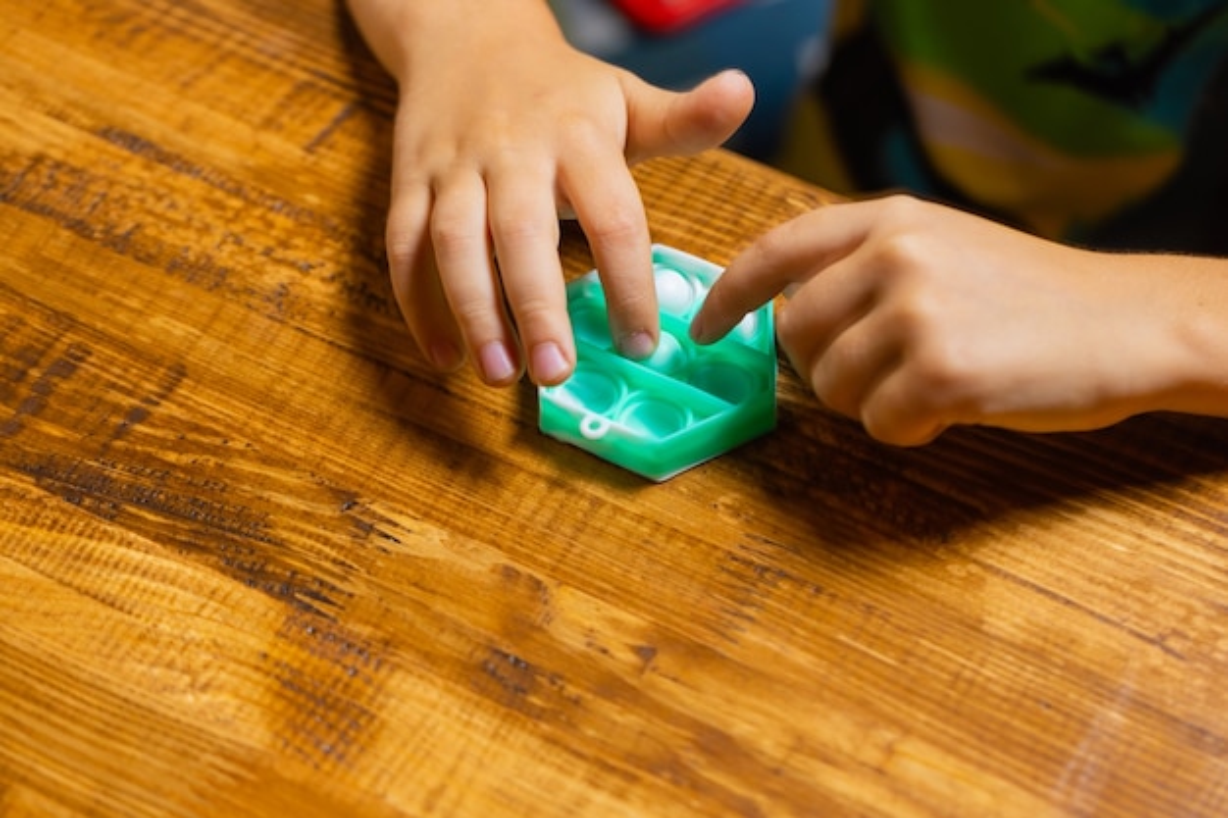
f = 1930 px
Tell me if the pop it toy at pixel (664, 383) would slide into a 4 centimetres opening without touching the sides.
=> no
What is the distance between the camera and the pop it toy at pixel (664, 383)? [cm] Tell me briefly.
=> Around 53.3 centimetres.
